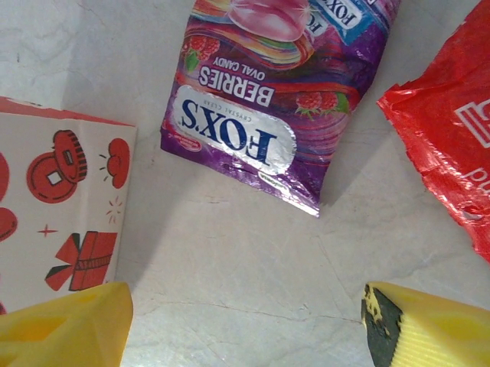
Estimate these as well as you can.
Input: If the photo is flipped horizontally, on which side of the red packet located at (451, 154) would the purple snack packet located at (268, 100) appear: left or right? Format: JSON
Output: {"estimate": "right"}
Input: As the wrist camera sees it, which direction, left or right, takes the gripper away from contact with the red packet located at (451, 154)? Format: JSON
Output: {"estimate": "left"}
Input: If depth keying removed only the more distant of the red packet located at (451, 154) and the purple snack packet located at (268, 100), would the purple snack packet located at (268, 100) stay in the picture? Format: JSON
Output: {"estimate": "no"}
